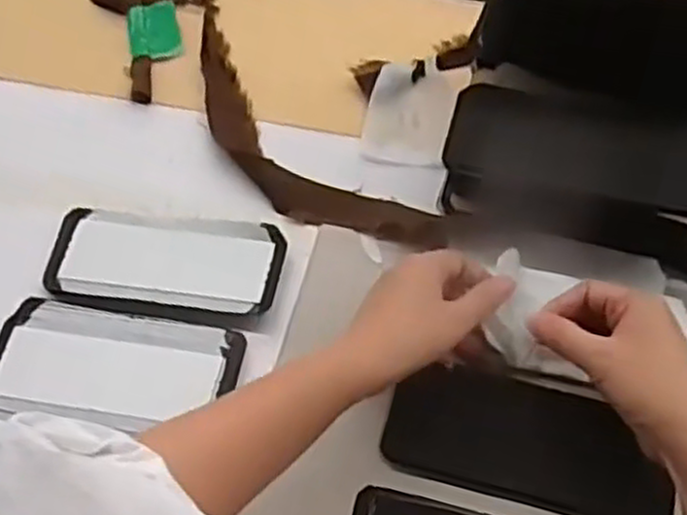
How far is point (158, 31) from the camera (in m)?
0.685
